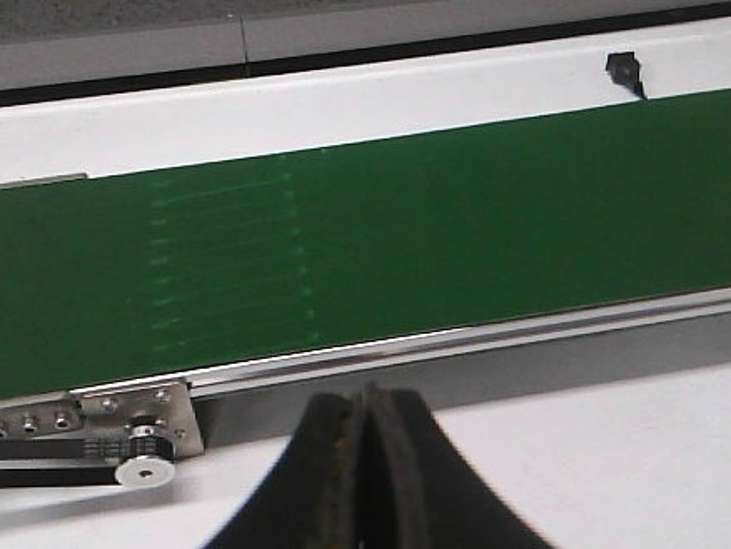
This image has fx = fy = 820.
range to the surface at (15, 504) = 0.419m
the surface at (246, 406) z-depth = 0.453m
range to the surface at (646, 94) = 0.621m
